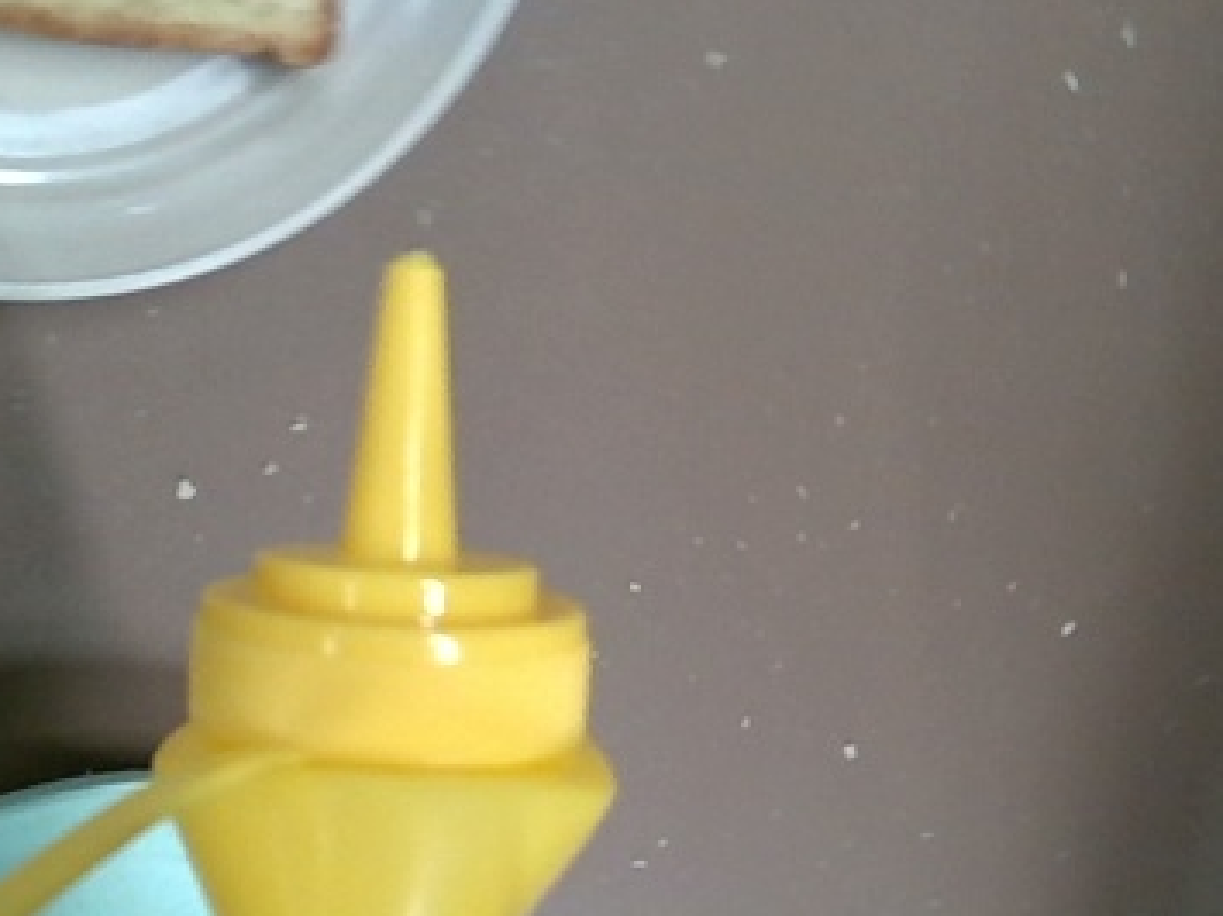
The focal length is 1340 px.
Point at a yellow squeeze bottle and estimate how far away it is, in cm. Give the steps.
Location: (415, 666)
Edges: (212, 900), (604, 808)
Size in pixels = √((604 − 212)² + (900 − 808)²) = 403 px
Physical size ≈ 3.7 cm
Depth = focal length × physical size / size in pixels = 1340 × 3.7 / 403 = 12.3 cm
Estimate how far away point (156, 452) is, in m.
0.300
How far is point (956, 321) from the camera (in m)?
0.370
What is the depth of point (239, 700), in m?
0.118
